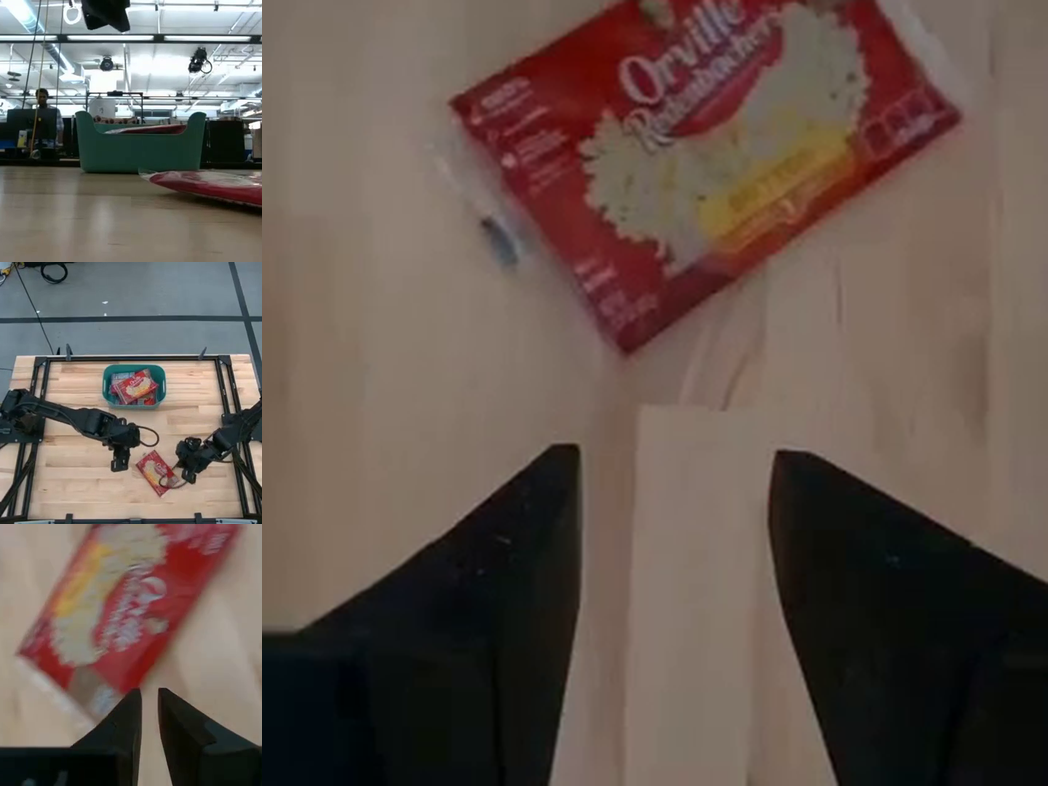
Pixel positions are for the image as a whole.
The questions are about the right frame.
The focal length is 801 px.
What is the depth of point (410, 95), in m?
0.276
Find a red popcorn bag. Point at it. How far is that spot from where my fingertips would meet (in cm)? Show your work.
Where the fingertips would meet: at (688, 489), depth ≈ 11.0 cm
Red popcorn bag: at (702, 117), depth ≈ 29.0 cm
Forward = object depth - fingertip depth = 29.0 - 11.0 = 18.0 cm
Right of the fingertips ≈ 2.2 cm
Down from the fingertips ≈ -10.4 cm
Straight-line distance = sqrt(forward^2 + right^2 + down^2) = sqrt(18.0^2 + 2.2^2 + (-10.4)^2) = 20.9 cm
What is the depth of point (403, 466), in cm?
26.7
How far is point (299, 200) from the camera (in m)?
0.267
